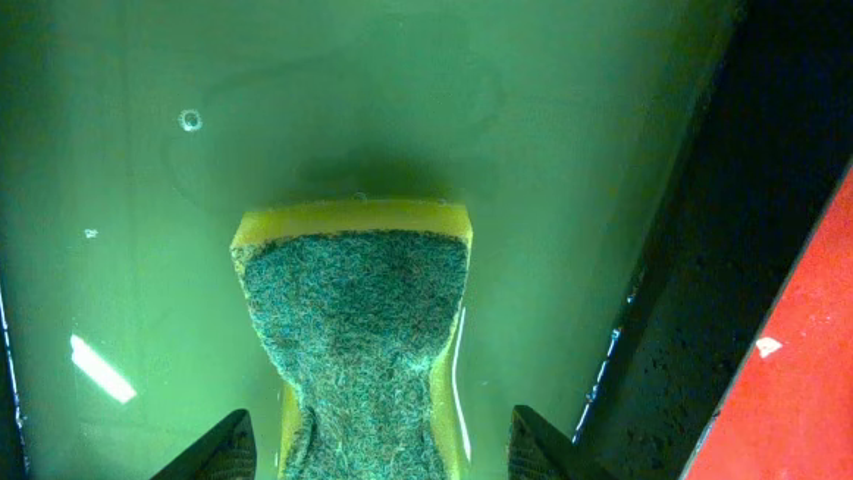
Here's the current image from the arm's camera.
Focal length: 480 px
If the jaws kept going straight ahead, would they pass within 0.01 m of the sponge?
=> no
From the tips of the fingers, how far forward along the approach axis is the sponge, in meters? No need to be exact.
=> 0.02
